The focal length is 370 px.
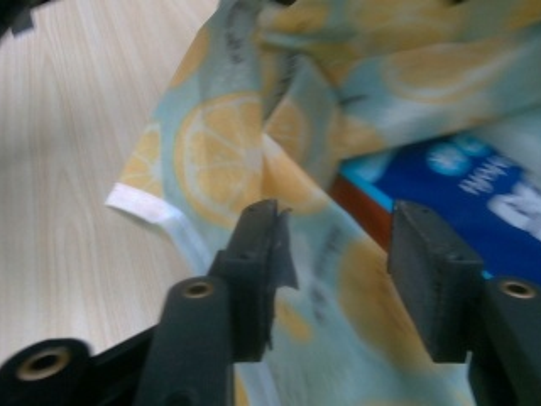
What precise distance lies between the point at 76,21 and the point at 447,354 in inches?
16.69

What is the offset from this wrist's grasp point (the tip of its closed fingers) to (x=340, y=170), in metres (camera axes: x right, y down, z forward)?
(0.013, -0.021, 0.048)

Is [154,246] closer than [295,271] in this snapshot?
No

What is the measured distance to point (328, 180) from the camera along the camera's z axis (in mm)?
155

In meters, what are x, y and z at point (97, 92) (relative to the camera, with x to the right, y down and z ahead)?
(-0.139, -0.089, 0.307)

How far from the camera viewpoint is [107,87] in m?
0.308

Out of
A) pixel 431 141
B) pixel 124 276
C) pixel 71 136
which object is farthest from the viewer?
pixel 71 136

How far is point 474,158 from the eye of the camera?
0.473 feet

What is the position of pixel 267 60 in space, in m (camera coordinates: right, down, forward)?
(-0.001, -0.059, 0.153)

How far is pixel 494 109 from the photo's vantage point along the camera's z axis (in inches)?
5.47

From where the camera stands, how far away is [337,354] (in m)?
0.097

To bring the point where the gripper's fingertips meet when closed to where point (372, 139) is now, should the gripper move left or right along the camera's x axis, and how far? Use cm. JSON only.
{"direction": "right", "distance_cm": 2.5}

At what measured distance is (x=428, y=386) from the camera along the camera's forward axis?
0.090 meters

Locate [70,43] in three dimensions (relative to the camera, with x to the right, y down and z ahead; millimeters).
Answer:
(-183, -147, 352)

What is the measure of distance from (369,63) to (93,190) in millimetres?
197

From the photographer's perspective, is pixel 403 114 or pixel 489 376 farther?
pixel 403 114

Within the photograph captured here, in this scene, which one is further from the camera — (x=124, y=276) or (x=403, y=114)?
(x=124, y=276)

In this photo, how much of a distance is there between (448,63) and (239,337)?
133mm

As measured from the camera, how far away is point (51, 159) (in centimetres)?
27.9

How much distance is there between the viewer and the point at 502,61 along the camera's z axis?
13.4 centimetres

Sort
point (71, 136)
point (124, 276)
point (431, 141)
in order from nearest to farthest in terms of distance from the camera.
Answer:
point (431, 141)
point (124, 276)
point (71, 136)

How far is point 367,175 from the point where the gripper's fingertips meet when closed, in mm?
52

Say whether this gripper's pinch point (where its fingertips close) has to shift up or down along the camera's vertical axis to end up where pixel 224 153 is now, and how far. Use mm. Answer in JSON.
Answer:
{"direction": "up", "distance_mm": 24}

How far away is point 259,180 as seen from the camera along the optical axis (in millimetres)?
123

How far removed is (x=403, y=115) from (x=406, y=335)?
8.9cm

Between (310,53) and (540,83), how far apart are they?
92 millimetres

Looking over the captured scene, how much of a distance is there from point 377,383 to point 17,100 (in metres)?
0.357
